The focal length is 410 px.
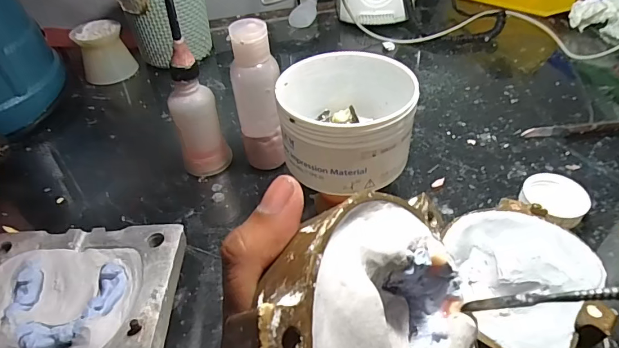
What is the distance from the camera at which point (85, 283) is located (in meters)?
0.249

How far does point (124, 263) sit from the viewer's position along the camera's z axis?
25.5 cm

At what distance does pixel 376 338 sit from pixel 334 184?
15.7 centimetres

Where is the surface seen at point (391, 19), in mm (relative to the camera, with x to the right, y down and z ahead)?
(109, -206, 547)

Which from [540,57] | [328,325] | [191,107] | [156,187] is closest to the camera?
[328,325]

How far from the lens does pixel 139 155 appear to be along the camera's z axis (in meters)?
0.389

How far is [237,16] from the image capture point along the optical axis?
61.8cm

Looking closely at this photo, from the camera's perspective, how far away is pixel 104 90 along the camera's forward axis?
49.8 cm

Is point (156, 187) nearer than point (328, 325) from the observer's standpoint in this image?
No

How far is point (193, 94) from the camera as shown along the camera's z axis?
322 mm

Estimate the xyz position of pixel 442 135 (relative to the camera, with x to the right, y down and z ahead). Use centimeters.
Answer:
(12.7, -3.7, 39.3)

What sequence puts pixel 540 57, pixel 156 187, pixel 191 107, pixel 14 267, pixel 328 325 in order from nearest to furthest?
pixel 328 325
pixel 14 267
pixel 191 107
pixel 156 187
pixel 540 57

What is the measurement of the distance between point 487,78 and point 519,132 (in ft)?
0.336

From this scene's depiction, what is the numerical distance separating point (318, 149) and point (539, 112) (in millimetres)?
281

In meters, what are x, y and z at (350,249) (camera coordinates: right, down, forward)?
(0.013, 0.023, 0.127)

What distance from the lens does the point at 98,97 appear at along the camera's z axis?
498 mm

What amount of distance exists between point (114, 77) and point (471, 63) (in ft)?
1.408

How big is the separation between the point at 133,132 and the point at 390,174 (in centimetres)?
27.7

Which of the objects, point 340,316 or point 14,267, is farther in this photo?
point 14,267

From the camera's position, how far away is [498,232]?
27.5cm

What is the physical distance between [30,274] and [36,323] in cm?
3.5

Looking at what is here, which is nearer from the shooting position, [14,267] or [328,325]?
[328,325]

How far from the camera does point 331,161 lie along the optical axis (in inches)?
10.09
